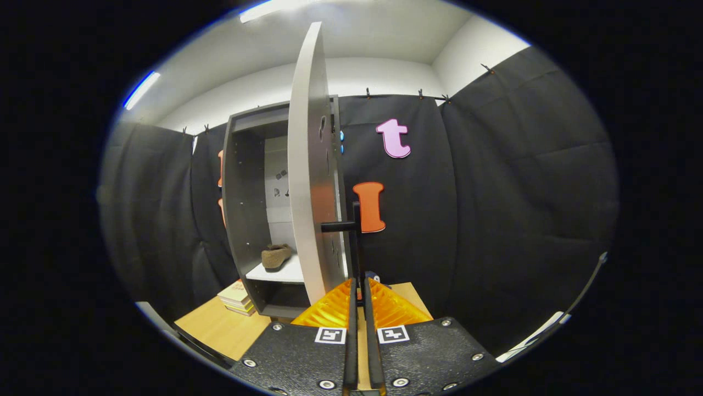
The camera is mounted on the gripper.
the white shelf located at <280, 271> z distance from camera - 20 inches
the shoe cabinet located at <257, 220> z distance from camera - 24 inches
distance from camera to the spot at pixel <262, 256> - 19 inches
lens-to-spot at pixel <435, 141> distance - 36 inches
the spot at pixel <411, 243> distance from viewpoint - 37 inches
